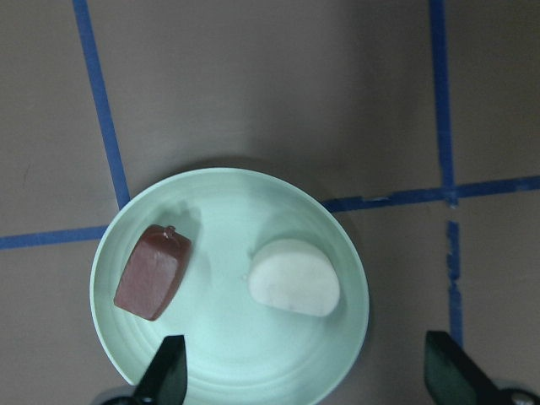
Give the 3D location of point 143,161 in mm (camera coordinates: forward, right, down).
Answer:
(284, -94, -31)

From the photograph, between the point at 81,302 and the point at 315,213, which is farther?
the point at 81,302

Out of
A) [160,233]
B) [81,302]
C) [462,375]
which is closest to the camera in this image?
[462,375]

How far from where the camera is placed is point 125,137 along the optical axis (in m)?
0.281

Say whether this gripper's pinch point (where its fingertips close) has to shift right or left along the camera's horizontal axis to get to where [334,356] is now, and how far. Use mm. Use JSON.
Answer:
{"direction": "right", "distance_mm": 34}

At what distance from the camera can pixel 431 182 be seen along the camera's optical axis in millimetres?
282

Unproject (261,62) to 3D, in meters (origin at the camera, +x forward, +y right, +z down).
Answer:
(0.268, -0.008, -0.097)

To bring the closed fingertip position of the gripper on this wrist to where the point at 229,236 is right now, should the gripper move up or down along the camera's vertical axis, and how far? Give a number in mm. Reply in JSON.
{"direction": "up", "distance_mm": 33}

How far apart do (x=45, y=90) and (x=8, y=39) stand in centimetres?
4.1

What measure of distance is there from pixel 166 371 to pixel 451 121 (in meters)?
0.245

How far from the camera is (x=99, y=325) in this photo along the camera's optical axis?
0.281m

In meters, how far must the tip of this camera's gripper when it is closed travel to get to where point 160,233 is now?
0.137

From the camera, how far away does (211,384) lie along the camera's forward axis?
31.1 centimetres

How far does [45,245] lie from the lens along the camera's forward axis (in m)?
0.300

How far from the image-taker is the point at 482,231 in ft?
0.946

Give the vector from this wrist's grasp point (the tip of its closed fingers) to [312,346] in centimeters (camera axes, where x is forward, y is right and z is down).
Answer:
(14.1, 1.9, 5.2)

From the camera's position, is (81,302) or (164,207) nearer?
(164,207)

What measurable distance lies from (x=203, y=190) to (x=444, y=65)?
186 millimetres

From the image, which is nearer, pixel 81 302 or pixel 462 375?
pixel 462 375

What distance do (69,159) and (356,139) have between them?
208 mm

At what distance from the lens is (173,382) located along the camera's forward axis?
128 millimetres

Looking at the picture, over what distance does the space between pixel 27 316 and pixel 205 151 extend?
0.199 meters

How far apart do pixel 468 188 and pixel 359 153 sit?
0.083 metres

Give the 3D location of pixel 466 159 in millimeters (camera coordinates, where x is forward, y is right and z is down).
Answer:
(278, 138, -31)

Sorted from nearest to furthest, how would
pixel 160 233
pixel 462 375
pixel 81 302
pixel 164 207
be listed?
pixel 462 375 → pixel 160 233 → pixel 164 207 → pixel 81 302

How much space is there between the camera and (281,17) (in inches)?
10.30

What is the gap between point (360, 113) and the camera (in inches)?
10.76
